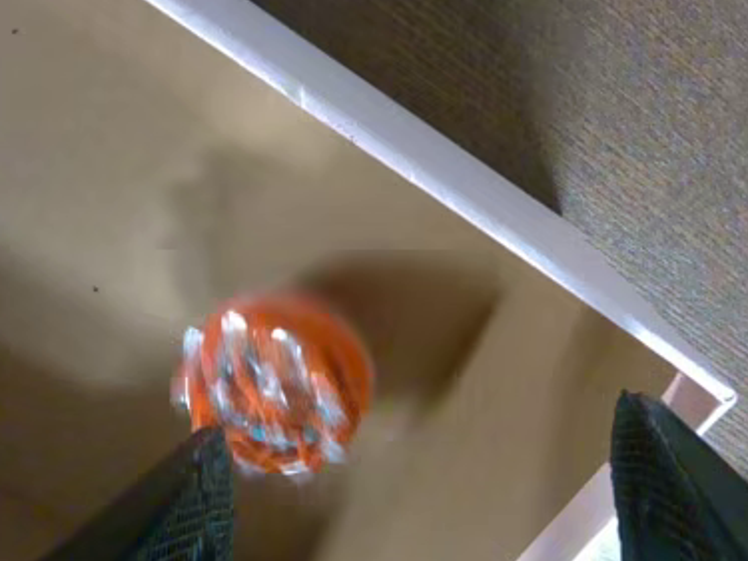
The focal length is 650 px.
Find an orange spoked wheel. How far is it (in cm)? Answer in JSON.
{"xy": [276, 382], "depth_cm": 18.6}
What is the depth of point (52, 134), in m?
0.189
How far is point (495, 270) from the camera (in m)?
0.204
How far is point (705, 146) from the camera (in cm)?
19.3
